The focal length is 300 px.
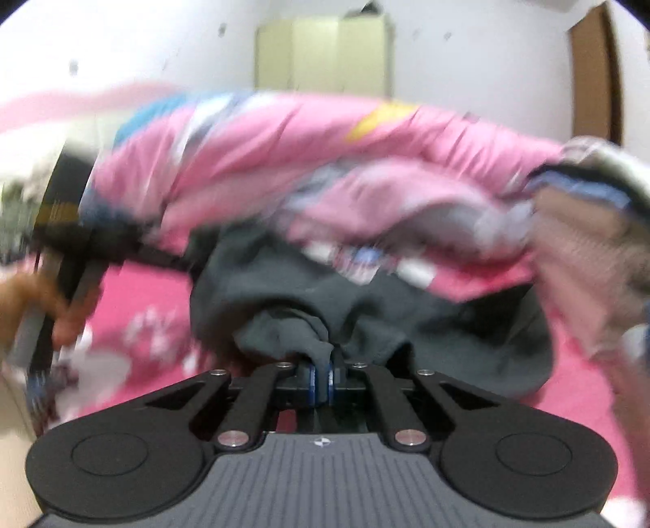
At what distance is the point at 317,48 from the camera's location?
1.79 m

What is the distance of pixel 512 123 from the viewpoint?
6.041 feet

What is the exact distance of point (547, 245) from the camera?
373mm

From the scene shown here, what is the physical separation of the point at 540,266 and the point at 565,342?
18.7 centimetres

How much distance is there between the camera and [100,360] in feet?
0.80

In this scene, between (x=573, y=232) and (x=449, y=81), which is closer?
(x=573, y=232)

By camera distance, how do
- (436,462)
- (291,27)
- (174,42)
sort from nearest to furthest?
(436,462), (174,42), (291,27)

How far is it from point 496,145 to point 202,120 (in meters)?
0.58

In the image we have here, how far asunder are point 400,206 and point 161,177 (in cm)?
47.2

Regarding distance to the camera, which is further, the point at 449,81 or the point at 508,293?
the point at 449,81

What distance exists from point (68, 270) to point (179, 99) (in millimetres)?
984

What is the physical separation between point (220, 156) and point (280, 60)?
2016mm

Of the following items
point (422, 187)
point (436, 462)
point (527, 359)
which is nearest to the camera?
point (436, 462)

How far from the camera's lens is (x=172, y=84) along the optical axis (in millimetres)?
1342

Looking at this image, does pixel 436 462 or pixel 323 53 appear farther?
pixel 323 53

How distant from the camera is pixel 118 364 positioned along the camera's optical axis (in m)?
0.24

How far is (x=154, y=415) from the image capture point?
0.06 metres

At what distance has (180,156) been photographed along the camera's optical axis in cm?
51.1

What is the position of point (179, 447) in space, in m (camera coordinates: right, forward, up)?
(-0.030, 0.052, -0.036)

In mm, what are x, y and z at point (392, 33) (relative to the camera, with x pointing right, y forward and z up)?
(567, 1800, 1978)

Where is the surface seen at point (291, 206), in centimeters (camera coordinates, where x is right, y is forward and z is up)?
(-5.7, 53.9, 13.0)

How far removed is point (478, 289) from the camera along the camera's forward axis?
397 mm

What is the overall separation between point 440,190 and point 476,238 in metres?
0.09
